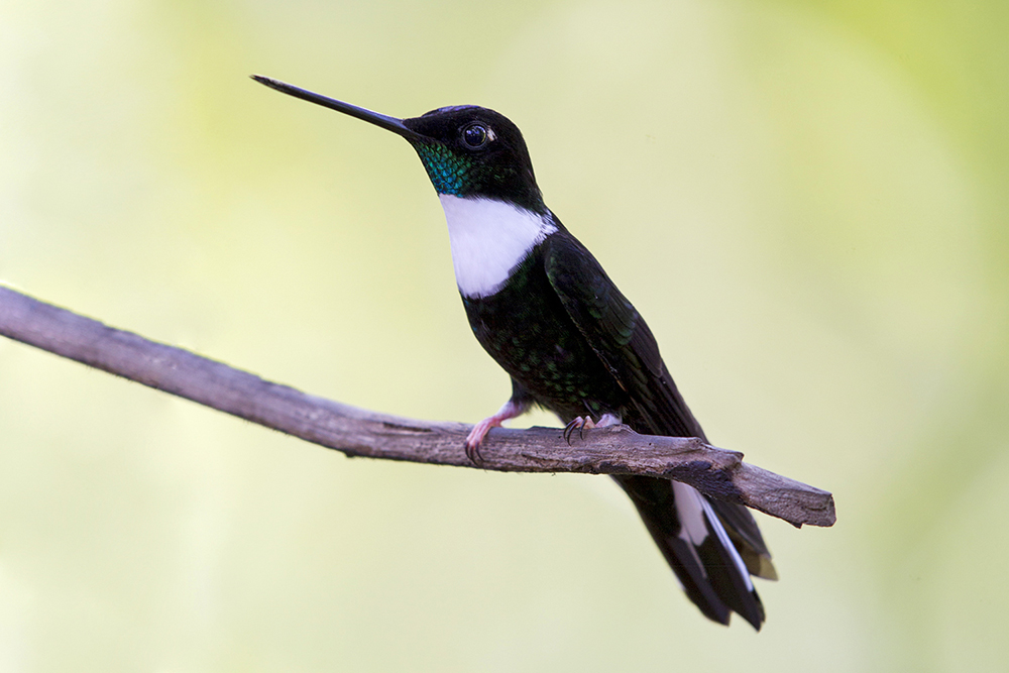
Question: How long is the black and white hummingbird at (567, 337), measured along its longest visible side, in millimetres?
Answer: It measures roughly 131 mm.

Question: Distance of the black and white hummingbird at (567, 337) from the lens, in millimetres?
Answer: 153 mm or so.

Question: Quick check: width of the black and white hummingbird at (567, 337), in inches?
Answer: Somewhere near 1.5 in.

